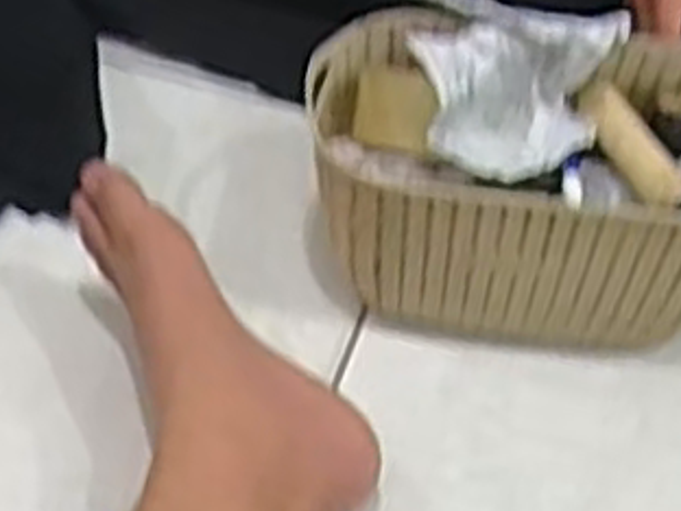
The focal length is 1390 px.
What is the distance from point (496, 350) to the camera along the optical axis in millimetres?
822

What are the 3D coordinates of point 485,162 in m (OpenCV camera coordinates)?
(0.082, -0.053, 0.795)

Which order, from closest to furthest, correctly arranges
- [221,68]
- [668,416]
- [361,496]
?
[361,496] < [668,416] < [221,68]

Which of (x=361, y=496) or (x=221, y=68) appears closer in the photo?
(x=361, y=496)

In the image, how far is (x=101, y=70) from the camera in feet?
2.975

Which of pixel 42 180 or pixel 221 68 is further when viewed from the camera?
pixel 221 68

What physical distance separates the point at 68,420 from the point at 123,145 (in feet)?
0.694

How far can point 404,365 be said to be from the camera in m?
0.797

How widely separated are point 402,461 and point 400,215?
0.132 meters

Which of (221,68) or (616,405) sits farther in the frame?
(221,68)

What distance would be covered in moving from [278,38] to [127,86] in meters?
0.131

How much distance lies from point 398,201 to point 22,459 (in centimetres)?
24.3

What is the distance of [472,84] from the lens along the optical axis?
763 millimetres

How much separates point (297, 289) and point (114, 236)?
138mm

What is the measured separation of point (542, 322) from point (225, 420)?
0.219 meters

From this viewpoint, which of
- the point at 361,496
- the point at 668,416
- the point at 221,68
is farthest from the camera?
the point at 221,68

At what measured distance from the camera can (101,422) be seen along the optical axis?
743 millimetres

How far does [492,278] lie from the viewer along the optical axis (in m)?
0.774

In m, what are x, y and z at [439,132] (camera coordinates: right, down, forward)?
(0.054, -0.067, 0.762)

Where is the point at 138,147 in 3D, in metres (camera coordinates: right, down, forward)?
(-0.130, -0.069, 0.884)

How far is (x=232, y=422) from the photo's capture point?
0.670 m

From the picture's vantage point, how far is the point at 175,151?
0.891 m

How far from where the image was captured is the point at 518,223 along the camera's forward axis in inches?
29.57
